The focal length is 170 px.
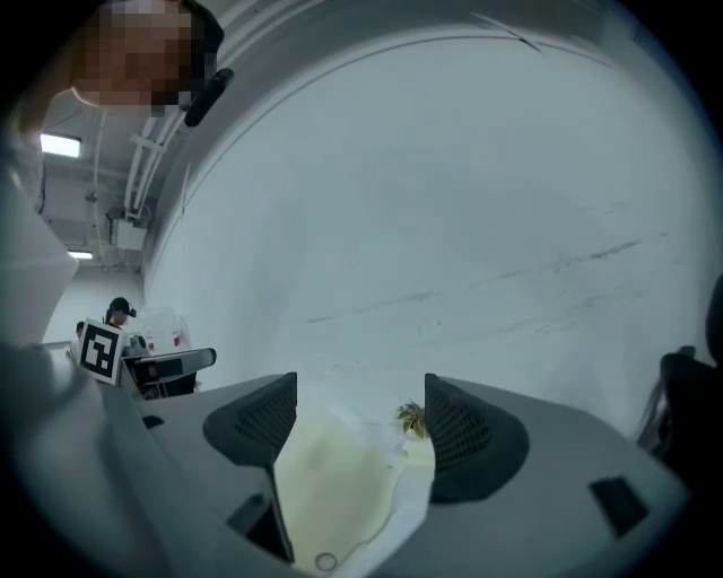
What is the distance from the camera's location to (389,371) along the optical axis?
14.54 inches

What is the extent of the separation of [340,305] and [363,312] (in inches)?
2.40

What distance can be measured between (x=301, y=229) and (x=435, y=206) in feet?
1.186

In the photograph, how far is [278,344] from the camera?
49.3cm

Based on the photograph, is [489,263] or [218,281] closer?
[489,263]

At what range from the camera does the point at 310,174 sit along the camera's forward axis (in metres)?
0.459

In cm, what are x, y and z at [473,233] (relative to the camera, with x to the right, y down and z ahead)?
(23.4, -11.8, 30.8)

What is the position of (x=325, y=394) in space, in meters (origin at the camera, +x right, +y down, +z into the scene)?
(-0.101, 0.296, 0.432)

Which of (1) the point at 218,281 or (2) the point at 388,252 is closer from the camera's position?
(2) the point at 388,252

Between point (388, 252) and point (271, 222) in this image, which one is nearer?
point (388, 252)

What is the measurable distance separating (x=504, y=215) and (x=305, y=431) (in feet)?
2.727

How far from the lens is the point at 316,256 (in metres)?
0.441

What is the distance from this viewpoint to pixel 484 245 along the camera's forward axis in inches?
11.85

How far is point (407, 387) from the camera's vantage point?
1.158 feet

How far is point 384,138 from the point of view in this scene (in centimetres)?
37.7

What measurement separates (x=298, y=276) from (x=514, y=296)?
0.524m

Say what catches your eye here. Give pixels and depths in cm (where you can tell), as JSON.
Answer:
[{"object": "folder", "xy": [329, 487]}, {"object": "sprig", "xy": [412, 421], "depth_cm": 28.9}]

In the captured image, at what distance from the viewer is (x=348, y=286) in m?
0.408
